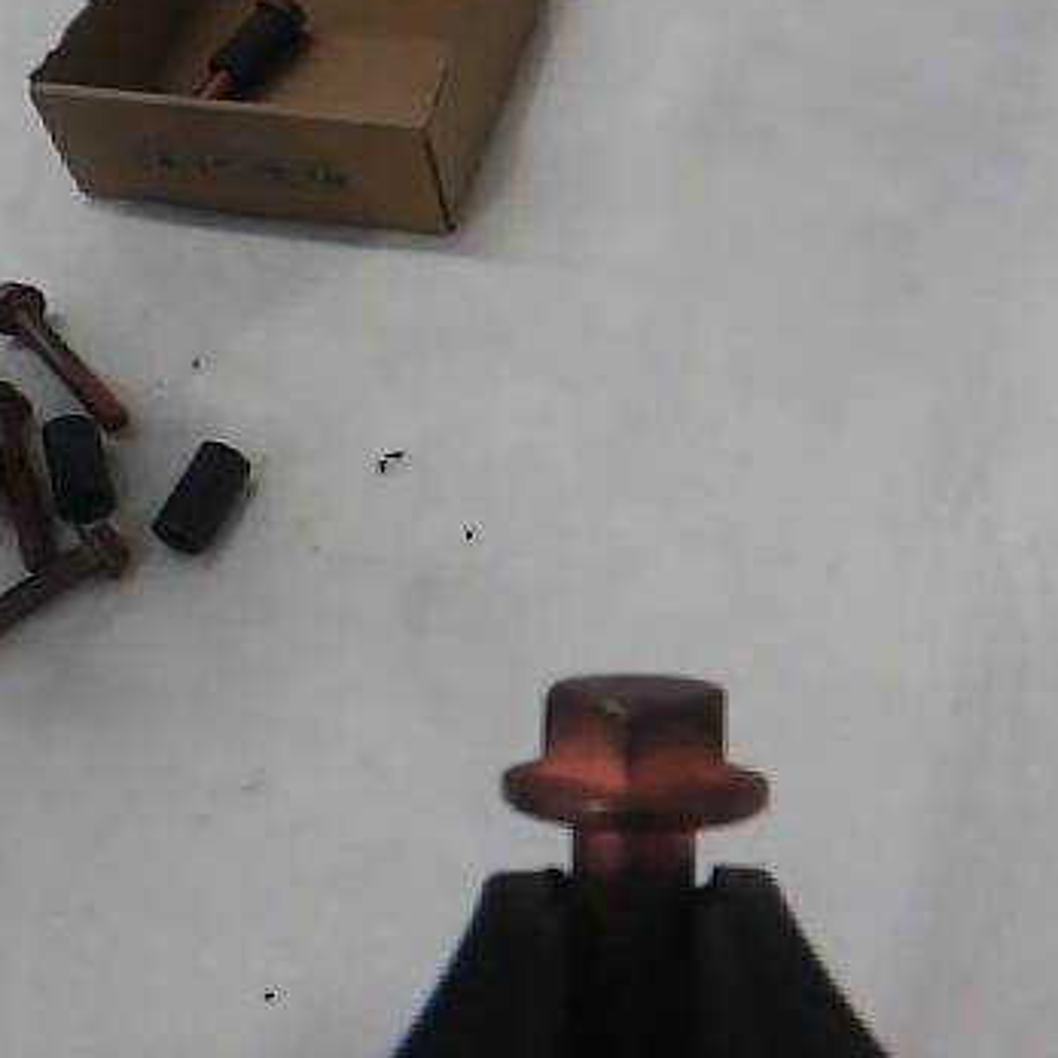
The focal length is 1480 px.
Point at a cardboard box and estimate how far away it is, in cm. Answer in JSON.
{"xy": [242, 160], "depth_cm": 52.9}
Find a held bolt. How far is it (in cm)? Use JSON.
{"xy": [632, 754], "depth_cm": 10.3}
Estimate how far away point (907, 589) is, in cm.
44.4
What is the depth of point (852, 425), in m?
0.48
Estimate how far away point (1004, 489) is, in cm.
46.1
